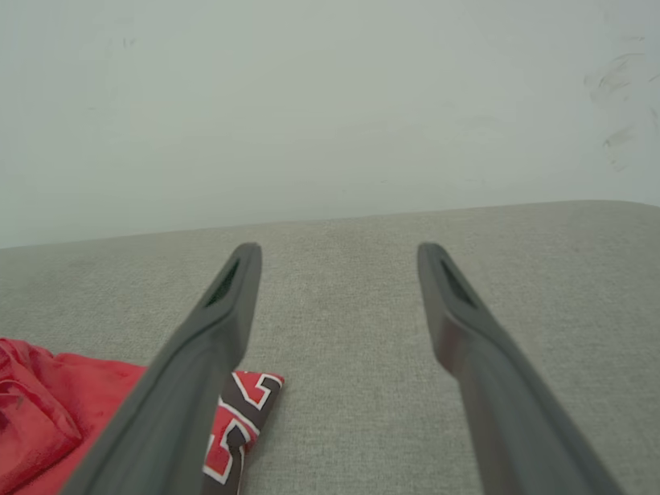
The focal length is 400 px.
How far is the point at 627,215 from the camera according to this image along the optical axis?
430mm

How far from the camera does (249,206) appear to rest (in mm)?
724

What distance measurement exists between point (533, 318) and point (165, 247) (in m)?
0.407

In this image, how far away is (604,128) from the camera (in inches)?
23.01

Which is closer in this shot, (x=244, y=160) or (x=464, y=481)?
(x=464, y=481)

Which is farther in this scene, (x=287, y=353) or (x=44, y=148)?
(x=44, y=148)

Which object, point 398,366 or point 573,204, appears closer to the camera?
point 398,366

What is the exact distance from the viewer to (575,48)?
1.764ft

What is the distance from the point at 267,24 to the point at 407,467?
0.596 meters

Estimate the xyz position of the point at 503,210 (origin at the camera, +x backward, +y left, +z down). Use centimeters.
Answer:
(-47.2, -20.9, -4.5)

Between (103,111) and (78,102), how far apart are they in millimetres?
47

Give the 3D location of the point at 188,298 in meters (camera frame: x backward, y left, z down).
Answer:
(-0.368, 0.131, 0.047)

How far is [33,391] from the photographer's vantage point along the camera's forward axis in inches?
8.99

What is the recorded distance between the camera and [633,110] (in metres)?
0.566

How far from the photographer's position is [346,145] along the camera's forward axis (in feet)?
2.122

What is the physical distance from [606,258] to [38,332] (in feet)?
1.694

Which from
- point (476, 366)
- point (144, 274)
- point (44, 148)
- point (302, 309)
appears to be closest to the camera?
point (476, 366)

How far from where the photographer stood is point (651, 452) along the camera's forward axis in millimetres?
201

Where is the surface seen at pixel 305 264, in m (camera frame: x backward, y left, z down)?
(-0.397, 0.025, 0.017)

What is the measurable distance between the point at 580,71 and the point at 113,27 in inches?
28.14

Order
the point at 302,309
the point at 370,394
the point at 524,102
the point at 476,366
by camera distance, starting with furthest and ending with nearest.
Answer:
1. the point at 524,102
2. the point at 302,309
3. the point at 370,394
4. the point at 476,366

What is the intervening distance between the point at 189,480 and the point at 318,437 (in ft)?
0.598

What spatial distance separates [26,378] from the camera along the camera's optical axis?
23.8cm
